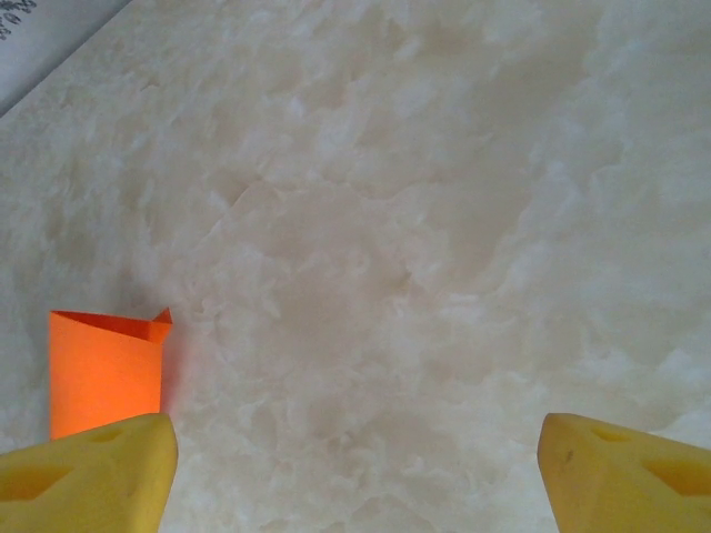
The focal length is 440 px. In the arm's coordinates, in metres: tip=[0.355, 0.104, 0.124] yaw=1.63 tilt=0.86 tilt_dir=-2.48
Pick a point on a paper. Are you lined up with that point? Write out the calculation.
Paper: at (104, 358)
Spot straight below the gripper: (502, 403)
Gap right in the image ≈ -0.243 m
Gap up in the image ≈ 0.022 m
Image right, in the arm's axes = (cos(yaw), sin(yaw)) = (cos(1.63), sin(1.63)) = (-0.059, 0.998)
Image up, in the arm's axes = (-sin(yaw), cos(yaw)) = (-0.998, -0.059)
Move = gap right × image right + gap up × image up = -0.243 × (-0.059, 0.998) + 0.022 × (-0.998, -0.059) = (-0.008, -0.244) m
Goal = tip + move = (0.355, 0.104) + (-0.008, -0.244) = (0.347, -0.140) m
Distance to move = √((-0.008)² + (-0.244)²) = 0.244 m
Lined up (within 0.02 m)? 0.244 ≥ 0.02, so no
